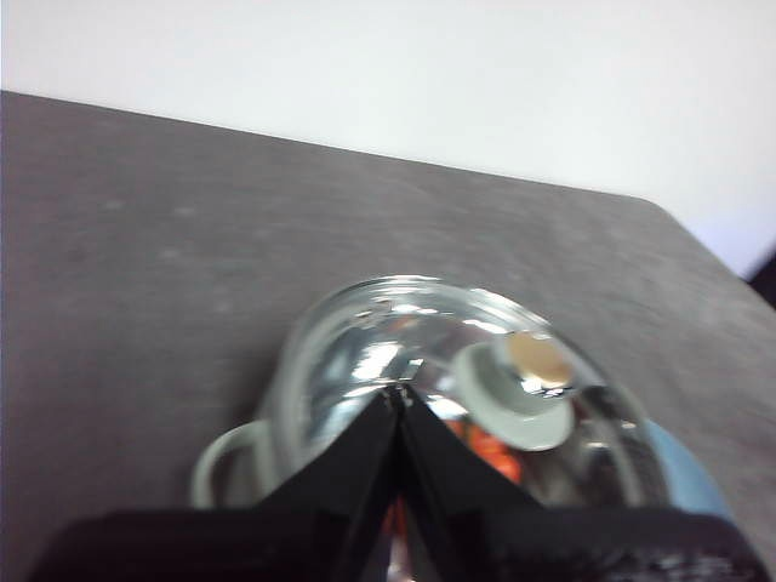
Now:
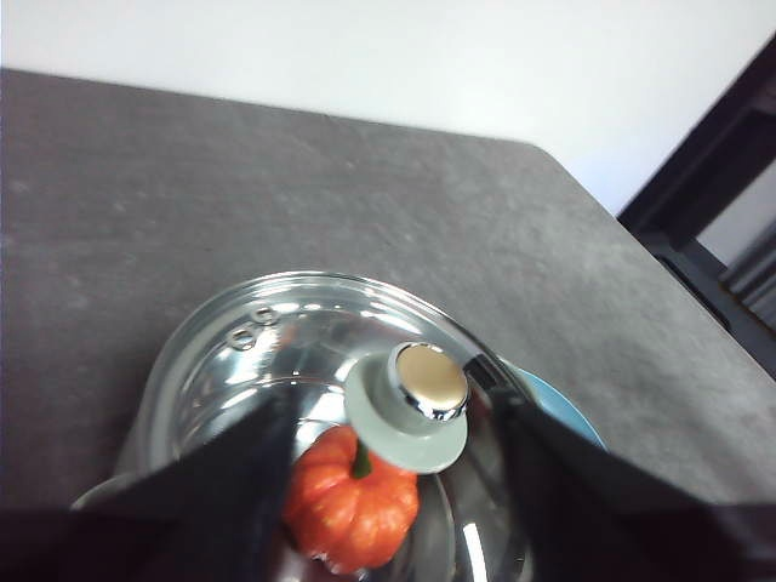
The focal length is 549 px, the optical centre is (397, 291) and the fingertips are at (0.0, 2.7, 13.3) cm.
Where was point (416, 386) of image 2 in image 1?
[522, 364]
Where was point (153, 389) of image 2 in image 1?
[292, 353]
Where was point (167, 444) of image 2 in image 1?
[301, 402]
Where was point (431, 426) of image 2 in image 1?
[534, 405]
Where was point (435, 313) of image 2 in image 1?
[540, 323]
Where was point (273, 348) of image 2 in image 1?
[387, 347]
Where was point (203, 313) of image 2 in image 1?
[333, 300]
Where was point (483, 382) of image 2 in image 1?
[585, 393]
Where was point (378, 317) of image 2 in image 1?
[484, 326]
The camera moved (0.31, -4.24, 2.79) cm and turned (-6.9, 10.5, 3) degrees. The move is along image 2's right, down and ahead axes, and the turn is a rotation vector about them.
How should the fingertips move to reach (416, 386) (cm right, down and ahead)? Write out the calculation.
Same point in image 1: (522, 364)
Lens distortion: small
Without the rotation = (522, 364) rotated by (6.9, -10.5, -3) degrees = (420, 293)
Disparity in y = 293 - 386 = -93 px
Pixels from centre = 293 - 291 = 2 px
Depth = (focal length * move down - pixels from centre * move ahead) / disparity = (549 * (-4.24) - 2 * 2.79) / (-93) = (-2327.76 - 5.58) / (-93) = -2333.34 / (-93) = 25.1 cm
Right of the camera = (x - centre x) * depth / focal length = (416 - 397) * 25.1 / 549 = 0.9 cm
Down from the camera = (y - centre y) * depth / focal length = (386 - 291) * 25.1 / 549 = 4.3 cm
Offset = (right, down, depth) - fingertips = (0.9, 4.3, 25.1) - (0.0, 2.7, 13.3) = (0.9, 1.6, 11.8) cm
Is that point where the fingertips would close? no
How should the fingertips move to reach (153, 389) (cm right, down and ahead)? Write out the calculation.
Same point in image 1: (292, 353)
Lens distortion: small
Without the rotation = (292, 353) rotated by (6.9, -10.5, -3) degrees = (186, 296)
Disparity in y = 296 - 389 = -93 px
Pixels from centre = 296 - 291 = 5 px
Depth = (focal length * move down - pixels from centre * move ahead) / disparity = (549 * (-4.24) - 5 * 2.79) / (-93) = (-2327.76 - 13.95) / (-93) = -2341.71 / (-93) = 25.2 cm
Right of the camera = (x - centre x) * depth / focal length = (153 - 397) * 25.2 / 549 = -11.2 cm
Down from the camera = (y - centre y) * depth / focal length = (389 - 291) * 25.2 / 549 = 4.5 cm
Offset = (right, down, depth) - fingertips = (-11.2, 4.5, 25.2) - (0.0, 2.7, 13.3) = (-11.2, 1.8, 11.9) cm
Is that point where the fingertips would close? no
